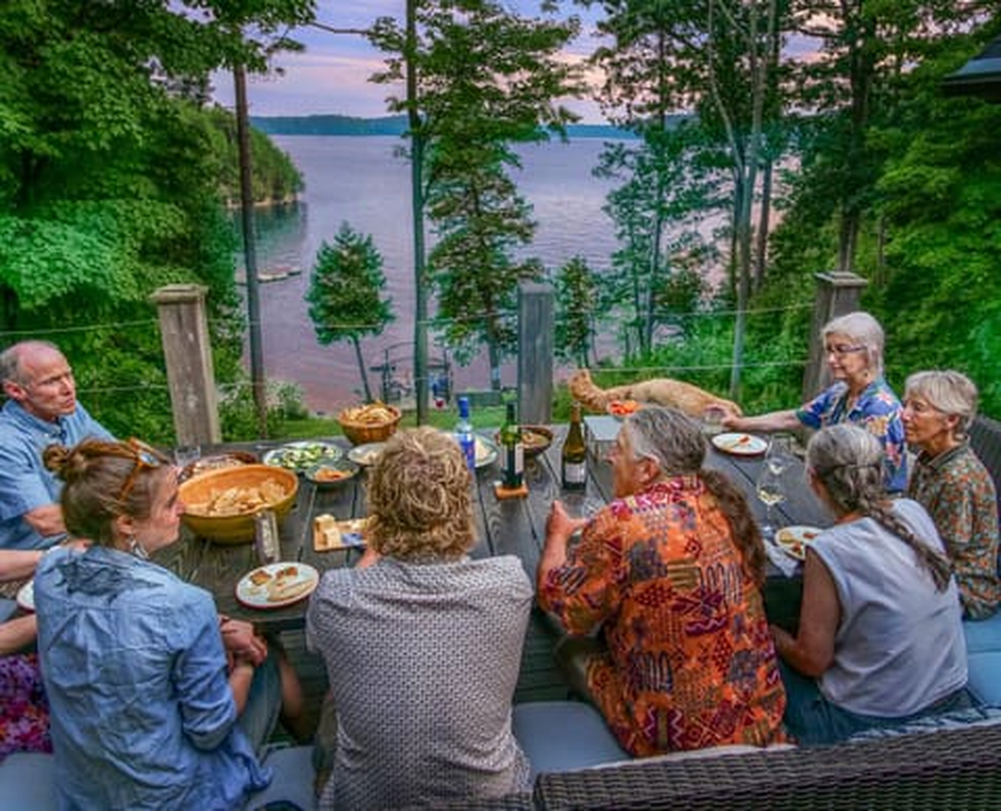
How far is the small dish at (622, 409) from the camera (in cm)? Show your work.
Opposite edges: (608, 410), (640, 407)
Actual span ≈ 13.6 cm
Span in pixels = √((640 - 608)² + (410 - 407)²) = 32 px
Focal length ≈ 740 px
Distance from the camera = focal length × actual span / span in pixels = 740 × 13.6 / 32 = 314.5 cm
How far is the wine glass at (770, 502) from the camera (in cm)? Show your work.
Opposite edges: (769, 455), (769, 538)
Actual span ≈ 25.1 cm
Span in pixels = 538 - 455 = 83 px
Distance from the camera = focal length × actual span / span in pixels = 740 × 25.1 / 83 = 223.8 cm
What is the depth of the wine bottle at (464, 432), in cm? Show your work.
Opposite edges: (460, 395), (471, 470)
Actual span ≈ 24.8 cm
Span in pixels = √((471 - 460)² + (470 - 395)²) = 76 px
Distance from the camera = focal length × actual span / span in pixels = 740 × 24.8 / 76 = 241.5 cm
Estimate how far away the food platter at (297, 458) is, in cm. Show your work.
Opposite edges: (265, 464), (338, 446)
Actual span ≈ 26.3 cm
Span in pixels = √((338 - 265)² + (464 - 446)²) = 75 px
Distance from the camera = focal length × actual span / span in pixels = 740 × 26.3 / 75 = 259.5 cm
